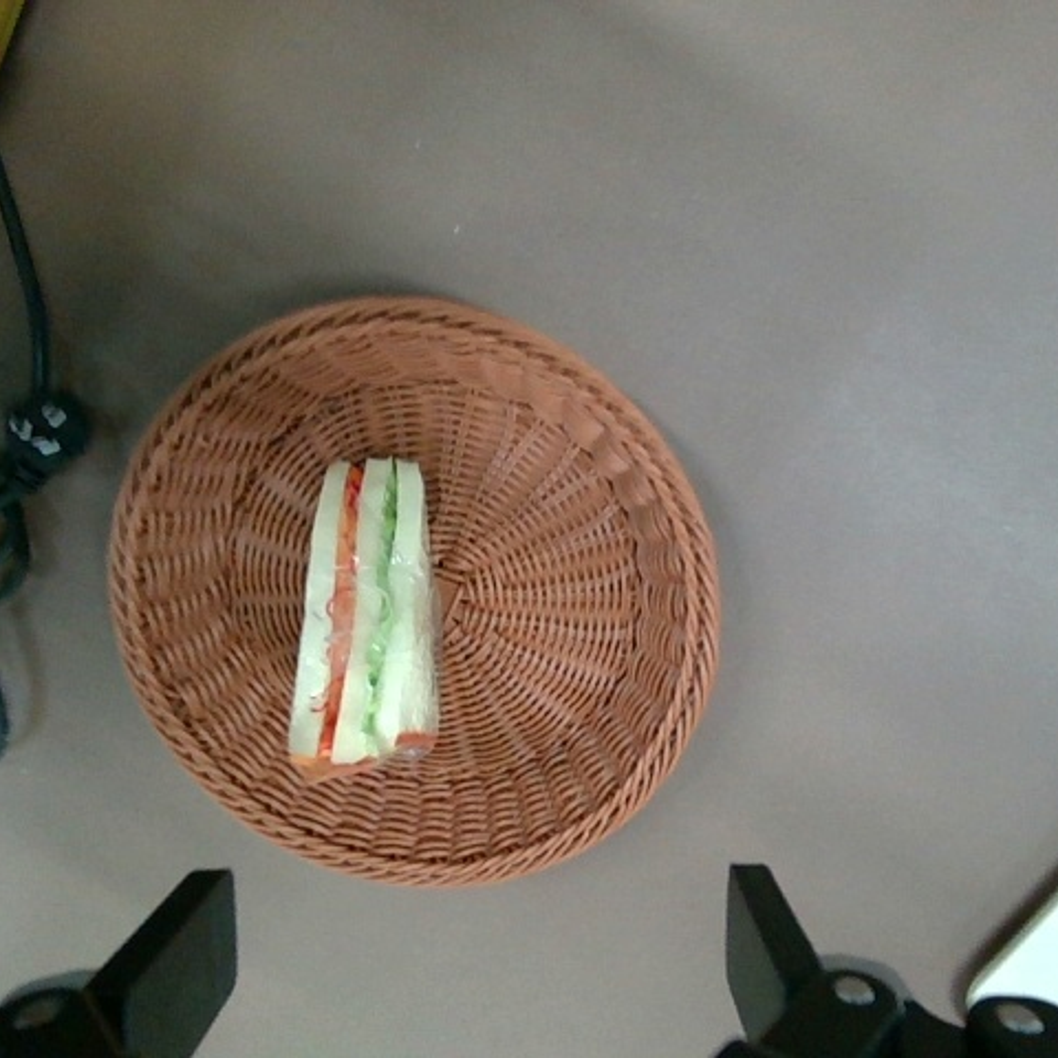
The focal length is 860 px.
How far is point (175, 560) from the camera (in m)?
0.42
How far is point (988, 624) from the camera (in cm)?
45.0
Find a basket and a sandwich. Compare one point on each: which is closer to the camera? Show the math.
Basket: pixel (554, 571), depth ≈ 43.4 cm
Sandwich: pixel (362, 613), depth ≈ 37.3 cm
Comparison: 37.3 < 43.4
Answer: sandwich
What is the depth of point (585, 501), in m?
0.43
